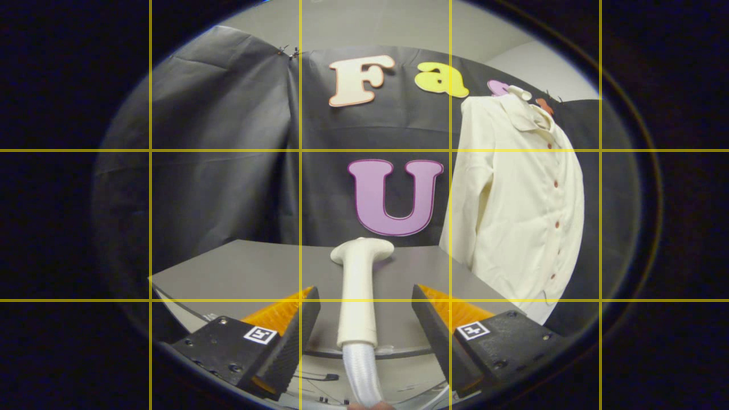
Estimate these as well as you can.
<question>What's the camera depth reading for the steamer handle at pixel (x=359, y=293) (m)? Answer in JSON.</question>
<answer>{"estimate_m": 0.160}</answer>
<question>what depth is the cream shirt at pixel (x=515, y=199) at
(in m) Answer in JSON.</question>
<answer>{"estimate_m": 0.250}</answer>
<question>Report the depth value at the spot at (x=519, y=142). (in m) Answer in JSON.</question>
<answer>{"estimate_m": 0.248}</answer>
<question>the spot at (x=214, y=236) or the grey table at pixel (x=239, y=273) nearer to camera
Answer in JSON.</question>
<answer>{"estimate": "grey table at pixel (x=239, y=273)"}</answer>
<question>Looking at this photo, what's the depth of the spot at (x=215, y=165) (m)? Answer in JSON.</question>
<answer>{"estimate_m": 0.355}</answer>
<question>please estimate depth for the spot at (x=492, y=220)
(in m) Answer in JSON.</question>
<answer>{"estimate_m": 0.256}</answer>
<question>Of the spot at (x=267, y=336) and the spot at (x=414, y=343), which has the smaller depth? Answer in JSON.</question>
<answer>{"estimate": "spot at (x=267, y=336)"}</answer>
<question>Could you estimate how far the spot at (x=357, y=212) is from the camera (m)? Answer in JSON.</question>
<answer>{"estimate_m": 0.661}</answer>
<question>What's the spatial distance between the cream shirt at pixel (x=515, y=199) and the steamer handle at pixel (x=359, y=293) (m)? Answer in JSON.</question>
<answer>{"estimate_m": 0.301}</answer>
